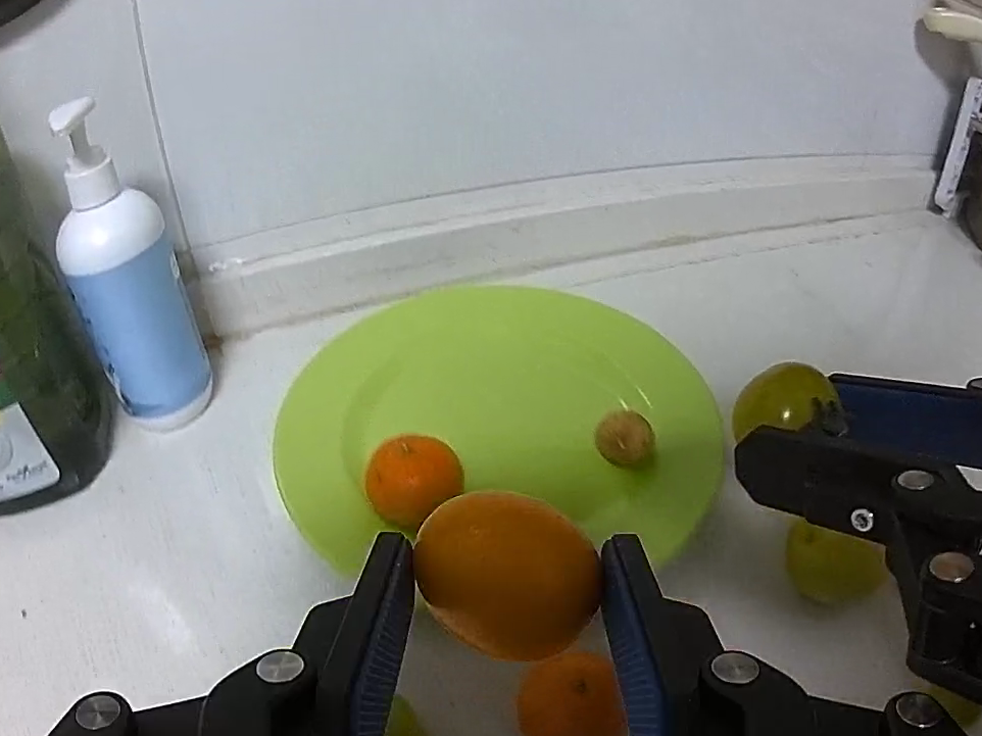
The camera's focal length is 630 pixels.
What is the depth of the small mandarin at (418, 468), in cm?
27.0
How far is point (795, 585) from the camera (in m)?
0.25
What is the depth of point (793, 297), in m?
0.42
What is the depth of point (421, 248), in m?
0.40
